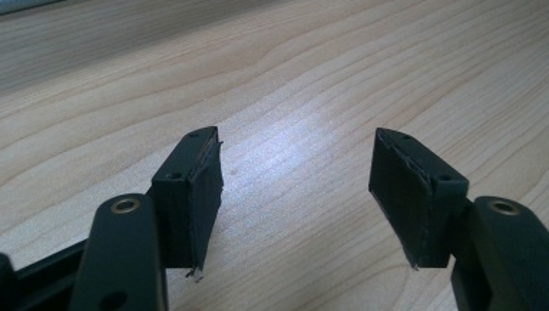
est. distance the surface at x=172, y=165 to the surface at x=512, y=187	17 centimeters
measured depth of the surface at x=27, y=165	12 centimeters
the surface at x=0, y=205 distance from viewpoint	12 centimeters
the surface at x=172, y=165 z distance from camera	8 centimeters
